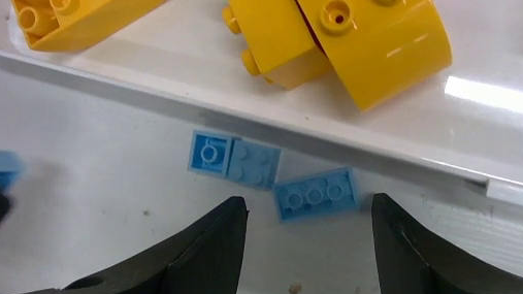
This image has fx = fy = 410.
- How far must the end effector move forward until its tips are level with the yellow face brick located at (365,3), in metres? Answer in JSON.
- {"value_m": 0.020}
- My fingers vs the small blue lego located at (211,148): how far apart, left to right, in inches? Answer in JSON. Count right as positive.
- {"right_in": -1.5}
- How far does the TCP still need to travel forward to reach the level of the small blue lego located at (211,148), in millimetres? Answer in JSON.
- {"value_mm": 20}
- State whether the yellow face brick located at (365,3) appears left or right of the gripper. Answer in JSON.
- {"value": "right"}
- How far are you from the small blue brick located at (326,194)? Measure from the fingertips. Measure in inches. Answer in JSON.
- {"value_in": 0.3}
